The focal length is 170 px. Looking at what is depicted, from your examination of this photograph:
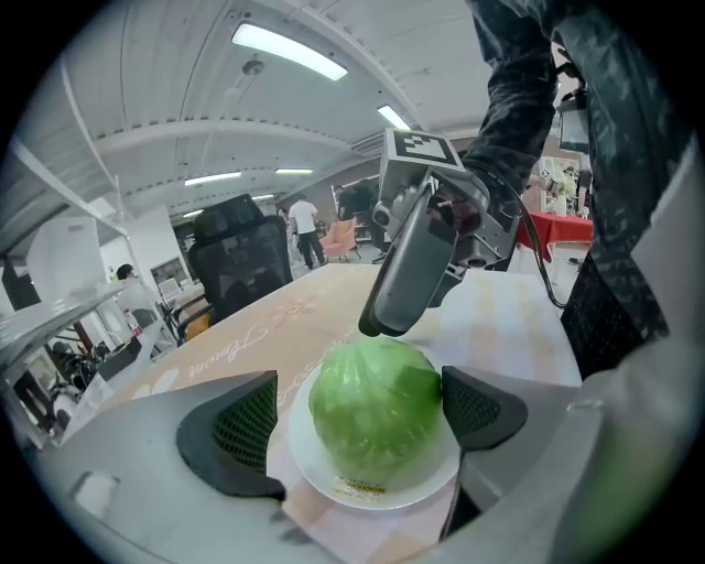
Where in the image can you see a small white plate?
[331, 479]

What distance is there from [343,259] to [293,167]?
301.9cm

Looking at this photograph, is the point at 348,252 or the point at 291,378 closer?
the point at 291,378

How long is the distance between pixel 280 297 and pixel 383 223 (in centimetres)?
33.4

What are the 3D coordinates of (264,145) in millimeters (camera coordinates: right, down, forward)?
(-1881, -2856, 2603)

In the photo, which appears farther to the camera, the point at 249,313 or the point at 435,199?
the point at 249,313

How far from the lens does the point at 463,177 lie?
0.101 meters

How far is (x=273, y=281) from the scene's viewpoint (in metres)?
0.795

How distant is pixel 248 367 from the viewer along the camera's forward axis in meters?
0.194

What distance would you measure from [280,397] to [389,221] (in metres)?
0.221

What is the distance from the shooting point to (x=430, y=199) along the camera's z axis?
10.8 cm

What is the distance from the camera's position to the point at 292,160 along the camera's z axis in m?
3.530

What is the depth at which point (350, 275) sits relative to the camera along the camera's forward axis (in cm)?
44.4

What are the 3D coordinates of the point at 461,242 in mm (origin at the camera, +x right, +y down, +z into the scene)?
(96, -37, 135)

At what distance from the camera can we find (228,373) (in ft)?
0.602

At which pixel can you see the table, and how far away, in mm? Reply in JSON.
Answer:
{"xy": [248, 331], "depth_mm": 281}

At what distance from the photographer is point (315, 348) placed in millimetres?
213

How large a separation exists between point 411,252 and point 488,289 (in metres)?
0.264

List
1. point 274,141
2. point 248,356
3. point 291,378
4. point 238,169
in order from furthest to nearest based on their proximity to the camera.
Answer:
point 238,169 → point 274,141 → point 248,356 → point 291,378
